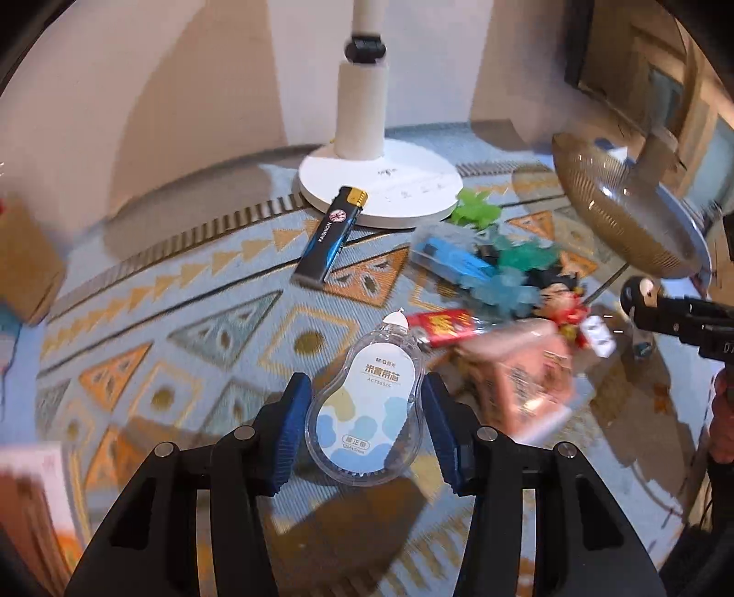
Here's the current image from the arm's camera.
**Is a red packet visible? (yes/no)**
yes

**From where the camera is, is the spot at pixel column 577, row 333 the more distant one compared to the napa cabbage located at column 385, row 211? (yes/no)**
not visible

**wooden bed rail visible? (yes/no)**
no

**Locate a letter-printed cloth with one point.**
letter-printed cloth not found

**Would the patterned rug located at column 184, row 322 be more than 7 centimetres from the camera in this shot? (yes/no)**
yes

